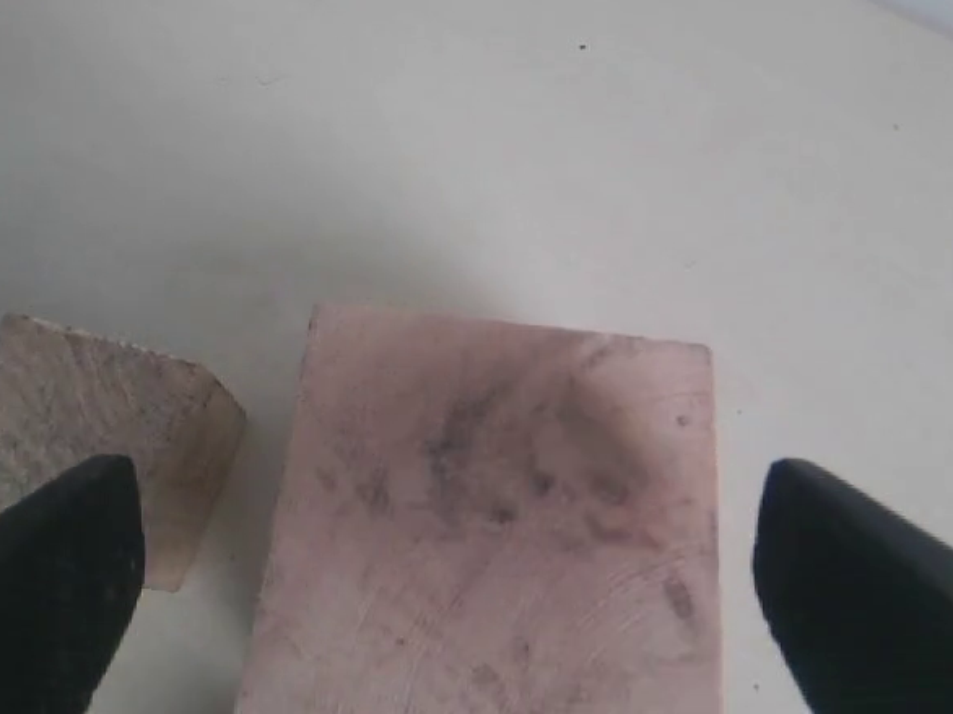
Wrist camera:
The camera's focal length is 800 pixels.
the smaller cube at pixel (x=85, y=430) from gripper fingertips: 0.102m
